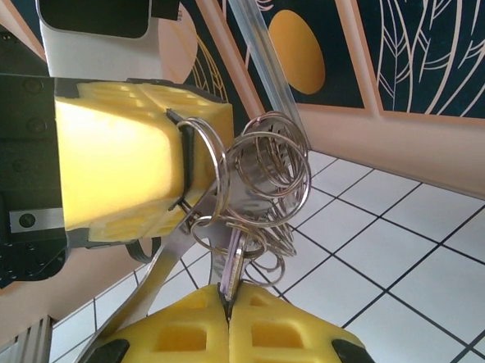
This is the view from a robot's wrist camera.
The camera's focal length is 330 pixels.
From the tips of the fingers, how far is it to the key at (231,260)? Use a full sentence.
From the fingertips, the distance to the key at (231,260) comes to 0.016 meters.

